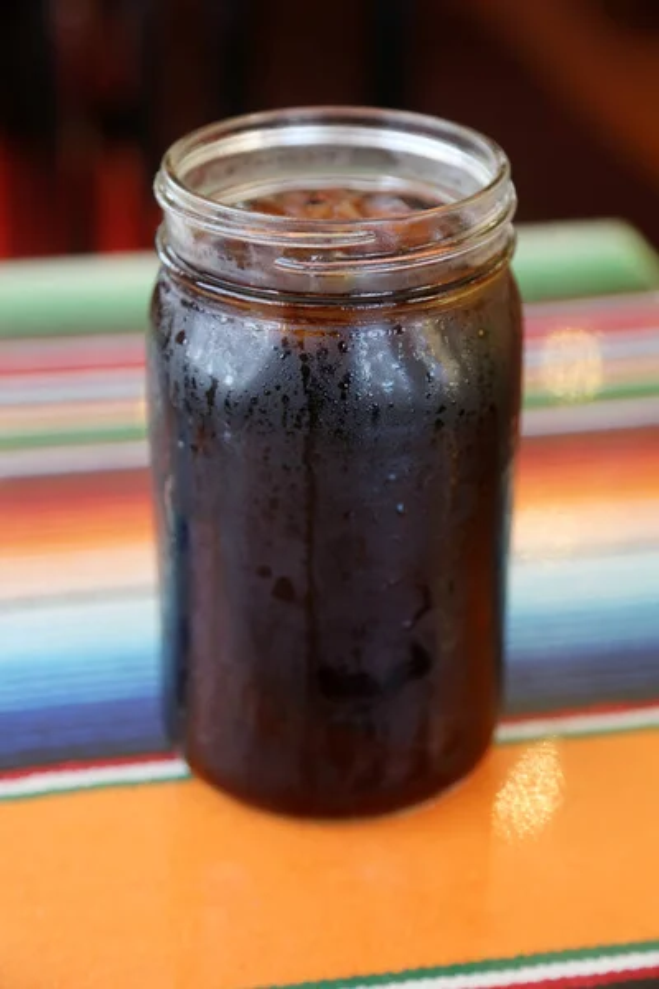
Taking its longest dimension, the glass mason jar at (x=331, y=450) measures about 173 mm.
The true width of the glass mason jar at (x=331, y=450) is 88 mm.
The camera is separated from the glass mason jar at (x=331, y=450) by 477 mm.
